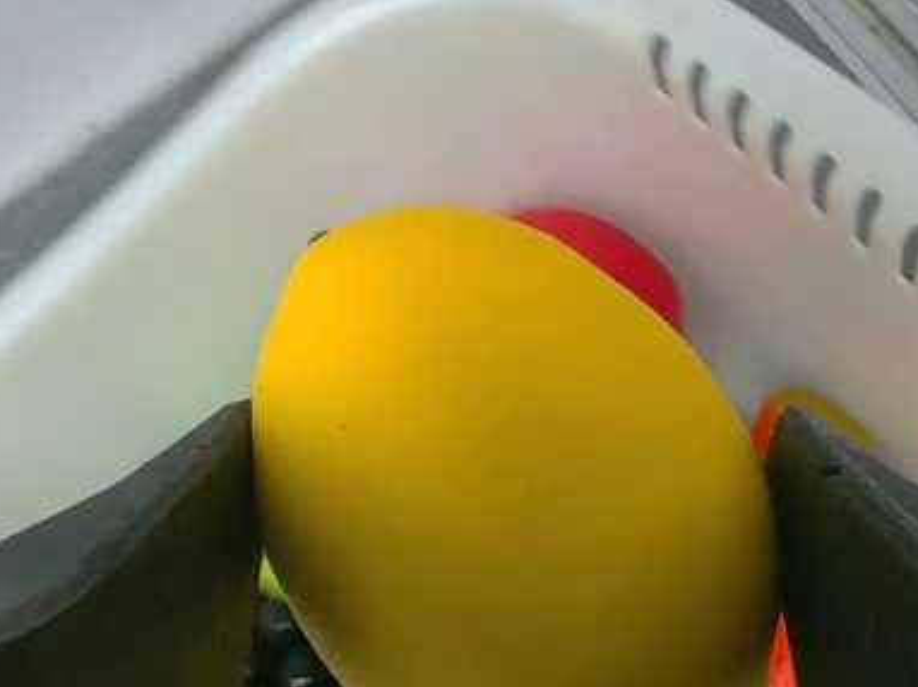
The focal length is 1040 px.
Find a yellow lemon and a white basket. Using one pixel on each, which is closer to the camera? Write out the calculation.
Yellow lemon: at (513, 496), depth ≈ 11.6 cm
White basket: at (520, 75), depth ≈ 26.6 cm
Depths: 11.6 < 26.6
Answer: yellow lemon
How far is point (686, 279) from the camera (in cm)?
31.0
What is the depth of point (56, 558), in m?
0.090
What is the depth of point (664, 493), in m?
0.120
